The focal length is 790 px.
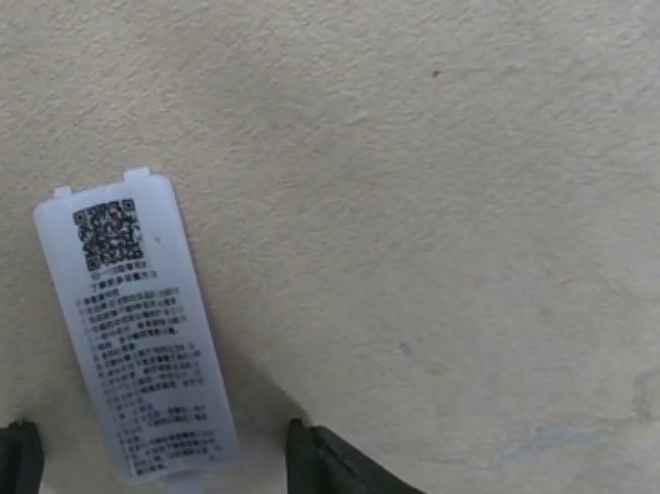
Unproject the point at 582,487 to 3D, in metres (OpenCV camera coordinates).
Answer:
(0.050, 0.049, 0.171)

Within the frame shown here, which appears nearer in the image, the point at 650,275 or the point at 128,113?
the point at 128,113

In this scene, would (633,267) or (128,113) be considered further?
(633,267)

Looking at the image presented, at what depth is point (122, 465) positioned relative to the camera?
0.140m

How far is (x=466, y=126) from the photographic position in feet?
0.444

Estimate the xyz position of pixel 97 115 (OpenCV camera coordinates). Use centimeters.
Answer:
(-3.7, -2.1, 12.3)

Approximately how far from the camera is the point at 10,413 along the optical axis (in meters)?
0.141

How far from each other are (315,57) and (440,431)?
77 mm

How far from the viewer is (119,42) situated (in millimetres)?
119

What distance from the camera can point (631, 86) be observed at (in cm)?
13.8

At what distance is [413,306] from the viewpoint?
147 mm

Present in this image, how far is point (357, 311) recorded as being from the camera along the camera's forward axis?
0.477 ft

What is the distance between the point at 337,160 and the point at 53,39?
0.049 meters

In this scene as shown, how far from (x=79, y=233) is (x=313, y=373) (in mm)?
51

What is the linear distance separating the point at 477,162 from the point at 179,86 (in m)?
0.051

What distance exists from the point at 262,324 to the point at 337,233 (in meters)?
0.021

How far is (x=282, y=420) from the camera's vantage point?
15.2cm

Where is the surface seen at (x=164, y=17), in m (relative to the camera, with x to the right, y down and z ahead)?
(-0.025, -0.035, 0.119)

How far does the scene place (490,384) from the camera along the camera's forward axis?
0.514 feet

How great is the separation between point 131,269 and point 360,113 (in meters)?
0.046
